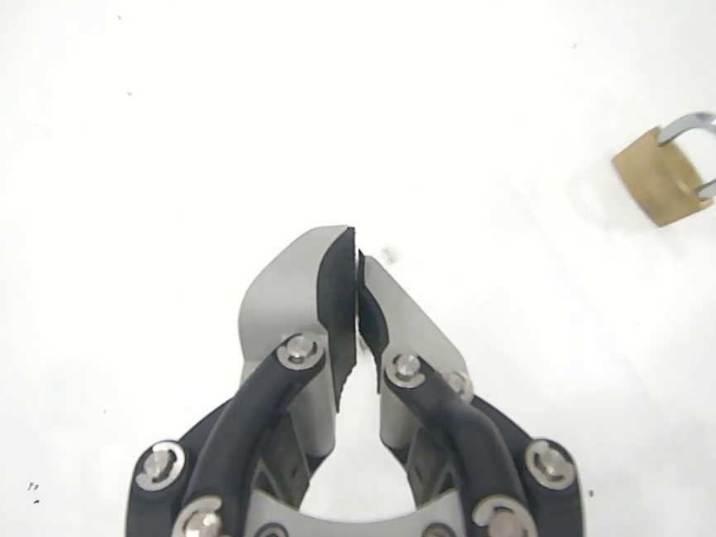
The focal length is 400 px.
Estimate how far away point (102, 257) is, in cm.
21.9
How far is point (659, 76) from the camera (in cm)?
22.4
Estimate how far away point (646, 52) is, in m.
0.227
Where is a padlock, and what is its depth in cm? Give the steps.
Location: (668, 187)
Edge pixels: (663, 127), (711, 204)
Size in the image = sqrt((711 - 663)^2 + (204 - 127)^2) = 91 px
Actual size: about 4.1 cm
Distance = focal length * actual size / size in the image = 400 * 4.1 / 91 = 18.0 cm
